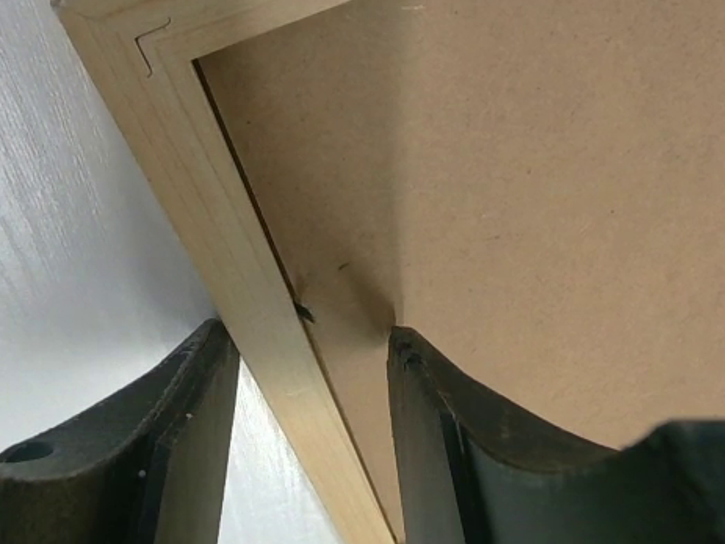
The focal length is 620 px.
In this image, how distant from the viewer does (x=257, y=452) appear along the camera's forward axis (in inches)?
7.16

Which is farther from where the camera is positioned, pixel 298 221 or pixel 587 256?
pixel 587 256

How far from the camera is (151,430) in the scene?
81mm

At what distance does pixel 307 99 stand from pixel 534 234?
0.218ft

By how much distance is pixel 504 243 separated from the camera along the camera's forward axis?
147mm

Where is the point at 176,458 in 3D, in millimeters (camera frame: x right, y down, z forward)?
(-26, 26, 84)

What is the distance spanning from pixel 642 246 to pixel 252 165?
103 mm

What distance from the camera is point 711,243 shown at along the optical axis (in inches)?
6.58

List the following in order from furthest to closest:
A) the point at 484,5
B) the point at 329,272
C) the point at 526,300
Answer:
the point at 526,300
the point at 329,272
the point at 484,5

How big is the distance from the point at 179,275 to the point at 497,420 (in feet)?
0.260

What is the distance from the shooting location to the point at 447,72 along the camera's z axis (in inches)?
4.58

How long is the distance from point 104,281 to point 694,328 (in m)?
0.167

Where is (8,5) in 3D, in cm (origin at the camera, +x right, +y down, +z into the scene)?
(-5.7, -4.3, 9.5)

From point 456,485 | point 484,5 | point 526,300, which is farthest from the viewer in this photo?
point 526,300

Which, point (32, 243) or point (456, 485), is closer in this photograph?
point (456, 485)

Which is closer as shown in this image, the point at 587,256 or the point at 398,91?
the point at 398,91

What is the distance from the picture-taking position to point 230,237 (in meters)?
0.117

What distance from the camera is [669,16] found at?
0.399 ft

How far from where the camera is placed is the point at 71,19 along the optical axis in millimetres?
87

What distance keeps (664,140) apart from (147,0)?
113 millimetres

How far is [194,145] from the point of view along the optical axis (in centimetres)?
10.3

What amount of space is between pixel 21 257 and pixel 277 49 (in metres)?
0.069

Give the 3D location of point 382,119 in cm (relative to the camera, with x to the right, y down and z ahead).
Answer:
(0.4, -2.9, 11.9)
